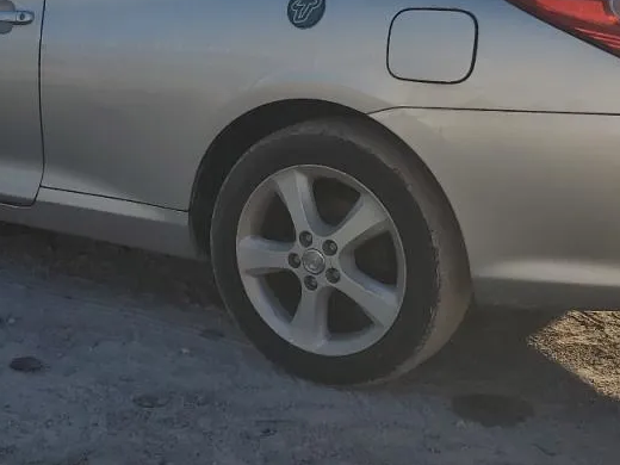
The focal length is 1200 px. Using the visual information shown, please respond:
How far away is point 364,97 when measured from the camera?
3.02 m

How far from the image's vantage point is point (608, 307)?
2.96m

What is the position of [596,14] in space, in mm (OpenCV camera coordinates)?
(652, -497, 2756)

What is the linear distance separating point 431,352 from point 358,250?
0.33m

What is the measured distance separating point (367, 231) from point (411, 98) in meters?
0.39

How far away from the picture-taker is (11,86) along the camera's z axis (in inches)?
143

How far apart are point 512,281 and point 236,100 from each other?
0.87 m

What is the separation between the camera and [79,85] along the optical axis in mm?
3496

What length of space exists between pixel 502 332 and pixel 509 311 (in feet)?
0.61

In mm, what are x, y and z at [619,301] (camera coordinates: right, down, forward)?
(732, 160, 2915)

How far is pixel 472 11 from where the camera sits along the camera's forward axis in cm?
287

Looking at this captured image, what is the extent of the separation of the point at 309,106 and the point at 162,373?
851mm

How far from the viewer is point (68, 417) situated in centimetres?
307

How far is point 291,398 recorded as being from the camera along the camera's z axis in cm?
323

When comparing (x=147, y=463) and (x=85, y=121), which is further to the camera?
(x=85, y=121)

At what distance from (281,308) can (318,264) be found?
206 millimetres

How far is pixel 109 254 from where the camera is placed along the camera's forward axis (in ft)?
14.2

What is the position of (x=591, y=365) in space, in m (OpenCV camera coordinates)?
(0.81, 0.38, 3.54)

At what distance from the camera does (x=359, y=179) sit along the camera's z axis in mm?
3094
